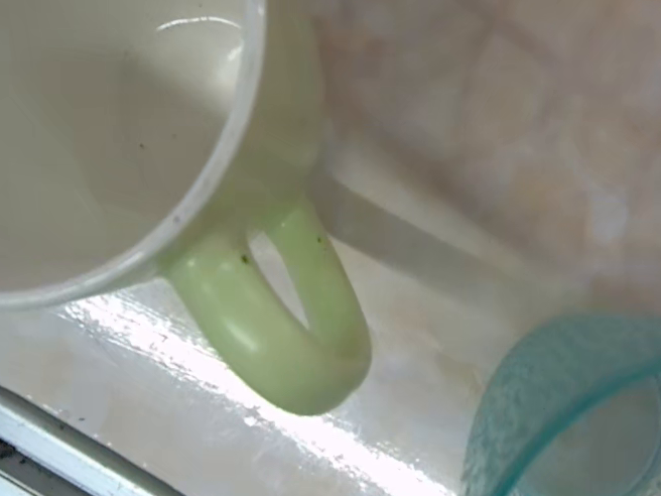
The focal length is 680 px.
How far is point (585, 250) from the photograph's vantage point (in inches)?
7.53

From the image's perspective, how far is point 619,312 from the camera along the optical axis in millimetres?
190

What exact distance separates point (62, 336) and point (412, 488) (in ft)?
0.37

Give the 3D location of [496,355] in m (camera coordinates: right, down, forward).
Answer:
(0.051, 0.031, 0.197)

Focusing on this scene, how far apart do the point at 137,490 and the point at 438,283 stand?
10.9 centimetres

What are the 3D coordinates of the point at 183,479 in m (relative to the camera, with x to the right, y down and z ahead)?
(-0.042, 0.067, 0.215)

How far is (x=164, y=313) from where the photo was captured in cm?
21.5

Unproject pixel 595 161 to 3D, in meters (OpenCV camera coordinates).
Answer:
(0.079, -0.024, 0.190)

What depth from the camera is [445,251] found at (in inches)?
7.82

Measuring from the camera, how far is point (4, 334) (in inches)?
8.76

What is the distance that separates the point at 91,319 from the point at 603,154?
0.523 feet

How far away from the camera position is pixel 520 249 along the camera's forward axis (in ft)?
0.64

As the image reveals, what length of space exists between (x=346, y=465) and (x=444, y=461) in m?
0.03

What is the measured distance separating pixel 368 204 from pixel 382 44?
4.3 centimetres

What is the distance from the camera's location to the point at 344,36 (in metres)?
0.20

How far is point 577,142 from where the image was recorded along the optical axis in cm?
19.1

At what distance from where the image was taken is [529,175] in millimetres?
194
